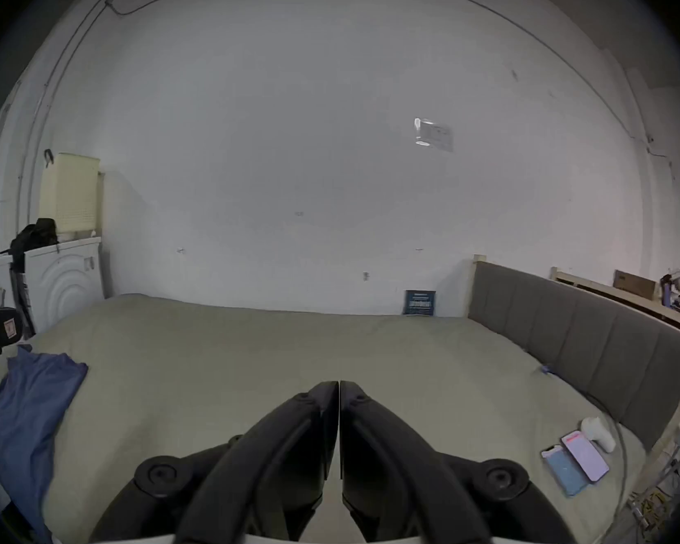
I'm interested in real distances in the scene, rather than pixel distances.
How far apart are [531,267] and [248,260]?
1.721m

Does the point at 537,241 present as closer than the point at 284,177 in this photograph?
No

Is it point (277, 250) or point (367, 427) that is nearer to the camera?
point (367, 427)

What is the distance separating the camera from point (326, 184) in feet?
3.411

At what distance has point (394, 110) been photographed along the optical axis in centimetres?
99.5

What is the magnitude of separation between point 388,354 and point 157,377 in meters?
0.692

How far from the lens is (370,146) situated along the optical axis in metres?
1.024

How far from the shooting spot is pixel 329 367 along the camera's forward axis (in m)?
0.622

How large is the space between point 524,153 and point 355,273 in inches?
54.40

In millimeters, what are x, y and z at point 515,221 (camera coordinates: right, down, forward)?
(1073, -320, 1148)

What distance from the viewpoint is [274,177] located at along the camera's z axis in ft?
3.316

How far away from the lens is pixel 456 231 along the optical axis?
1131 millimetres

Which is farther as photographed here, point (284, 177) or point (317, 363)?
point (284, 177)

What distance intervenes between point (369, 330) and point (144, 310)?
1.041 meters

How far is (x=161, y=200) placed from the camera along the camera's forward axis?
0.966 m

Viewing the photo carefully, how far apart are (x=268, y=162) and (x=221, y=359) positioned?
874 millimetres

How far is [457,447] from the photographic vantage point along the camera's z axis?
0.335 meters

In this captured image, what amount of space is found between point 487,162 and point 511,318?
888mm

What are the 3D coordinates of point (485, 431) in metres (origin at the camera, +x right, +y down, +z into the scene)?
(0.319, 0.343, 0.360)

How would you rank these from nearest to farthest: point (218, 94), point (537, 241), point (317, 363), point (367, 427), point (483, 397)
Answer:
point (367, 427) < point (483, 397) < point (317, 363) < point (218, 94) < point (537, 241)

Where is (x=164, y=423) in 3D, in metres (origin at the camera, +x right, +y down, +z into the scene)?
(-0.354, 0.302, 0.312)

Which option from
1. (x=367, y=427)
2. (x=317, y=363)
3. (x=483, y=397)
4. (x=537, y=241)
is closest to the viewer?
(x=367, y=427)

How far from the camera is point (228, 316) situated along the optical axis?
36.33 inches
